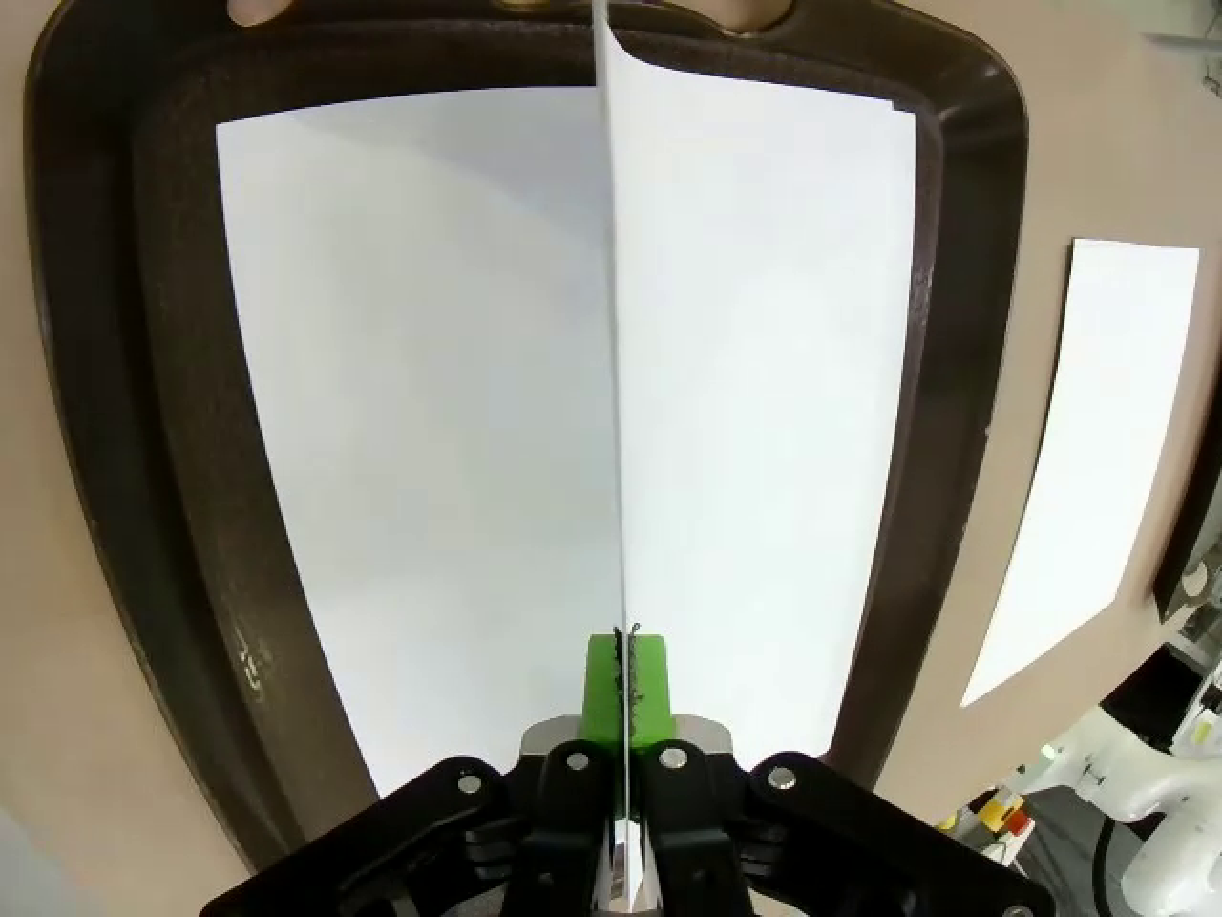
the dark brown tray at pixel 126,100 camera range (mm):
112
